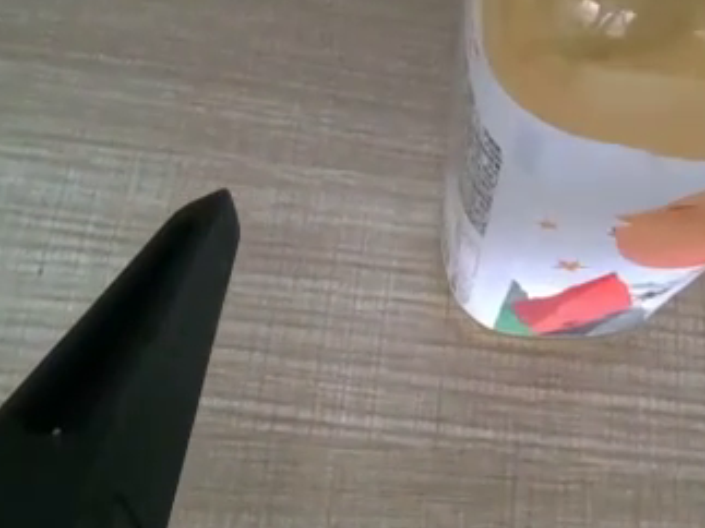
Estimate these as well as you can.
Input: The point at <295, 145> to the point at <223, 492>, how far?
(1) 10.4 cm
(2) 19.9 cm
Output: 1
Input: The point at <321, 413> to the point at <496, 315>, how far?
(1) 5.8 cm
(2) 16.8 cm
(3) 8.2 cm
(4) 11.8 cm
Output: 1
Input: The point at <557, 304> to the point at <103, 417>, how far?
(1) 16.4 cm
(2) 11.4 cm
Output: 2
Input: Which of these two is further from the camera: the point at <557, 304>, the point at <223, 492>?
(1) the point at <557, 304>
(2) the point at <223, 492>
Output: 2
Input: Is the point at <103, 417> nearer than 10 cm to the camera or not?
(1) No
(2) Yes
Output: 2
